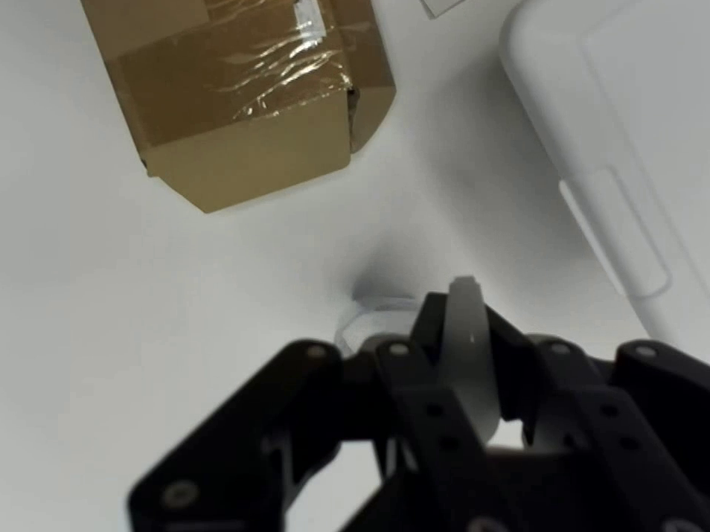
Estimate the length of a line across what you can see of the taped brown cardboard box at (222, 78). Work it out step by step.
True span: about 14.1 cm
Endpoints: (122, 111), (377, 29)
Apparent span = sqrt((377 - 122)^2 + (111 - 29)^2) = 268 px
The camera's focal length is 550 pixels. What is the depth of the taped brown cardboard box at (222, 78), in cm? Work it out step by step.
Distance = focal length * true span / apparent span = 550 * 14.1 / 268 = 28.9 cm
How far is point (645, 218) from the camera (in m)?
0.232
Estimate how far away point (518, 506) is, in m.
0.083
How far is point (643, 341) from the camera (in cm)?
12.6
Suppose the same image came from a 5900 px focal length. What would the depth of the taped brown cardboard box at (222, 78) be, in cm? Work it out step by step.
Distance = focal length * true span / apparent span = 5900 * 14.1 / 268 = 310.4 cm
